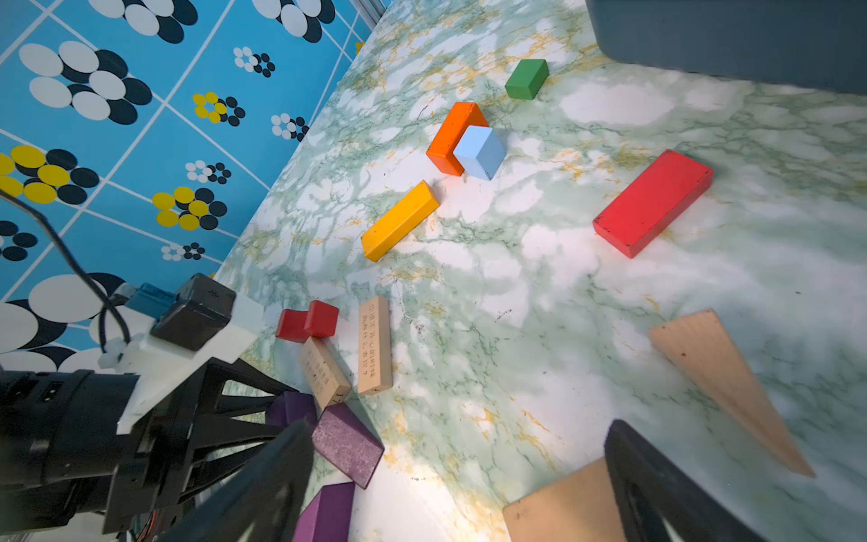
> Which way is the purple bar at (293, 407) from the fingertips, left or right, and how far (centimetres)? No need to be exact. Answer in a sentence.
The lateral shift required before the jaws line up with the purple bar at (293, 407) is 14 cm to the left.
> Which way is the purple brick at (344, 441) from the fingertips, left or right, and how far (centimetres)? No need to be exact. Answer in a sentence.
The lateral shift required before the jaws line up with the purple brick at (344, 441) is 8 cm to the left.
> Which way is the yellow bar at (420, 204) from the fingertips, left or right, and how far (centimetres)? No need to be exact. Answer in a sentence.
The lateral shift required before the jaws line up with the yellow bar at (420, 204) is 3 cm to the left.
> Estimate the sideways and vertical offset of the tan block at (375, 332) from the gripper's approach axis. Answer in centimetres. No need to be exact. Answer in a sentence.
The in-plane displacement from the gripper axis to the tan block at (375, 332) amounts to 7 cm to the left and 7 cm down.
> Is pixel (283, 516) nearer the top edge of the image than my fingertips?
No.
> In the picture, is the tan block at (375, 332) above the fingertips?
Yes.
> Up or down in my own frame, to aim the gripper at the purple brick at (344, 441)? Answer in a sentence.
To aim directly at the purple brick at (344, 441), the end effector must shift, in its own frame, down.
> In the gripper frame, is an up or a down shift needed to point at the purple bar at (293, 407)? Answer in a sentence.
In the tool frame, pointing straight at the purple bar at (293, 407) requires the gripper to move down.
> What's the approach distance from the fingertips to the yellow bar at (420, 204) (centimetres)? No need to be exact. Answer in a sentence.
Only counting the approach direction, the yellow bar at (420, 204) is forward of the fingertip plane by 22 cm.
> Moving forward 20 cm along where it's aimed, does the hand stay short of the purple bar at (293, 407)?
No.
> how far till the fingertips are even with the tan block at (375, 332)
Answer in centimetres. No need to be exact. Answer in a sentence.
Along the gripper's pointing direction, the tan block at (375, 332) lies ahead of the fingertips by 14 cm.
